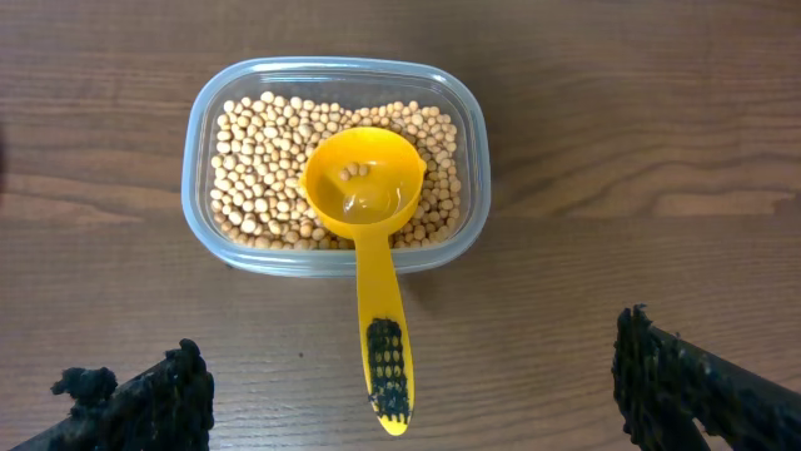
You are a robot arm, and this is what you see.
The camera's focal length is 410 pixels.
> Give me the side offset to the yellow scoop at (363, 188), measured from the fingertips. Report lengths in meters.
0.02 left
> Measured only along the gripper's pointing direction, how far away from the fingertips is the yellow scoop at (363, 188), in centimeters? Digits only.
16
